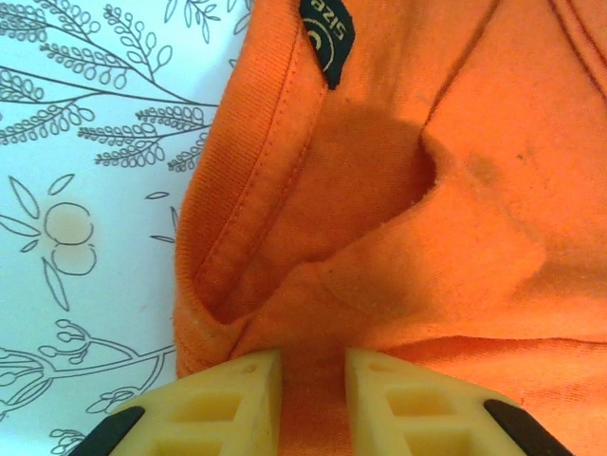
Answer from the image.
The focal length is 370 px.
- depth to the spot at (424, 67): 0.094 metres
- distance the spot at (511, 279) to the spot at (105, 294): 0.104 metres
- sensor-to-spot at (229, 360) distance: 0.082 metres
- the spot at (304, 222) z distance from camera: 0.094 metres
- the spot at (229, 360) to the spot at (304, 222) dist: 0.037 metres
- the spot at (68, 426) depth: 0.091 metres
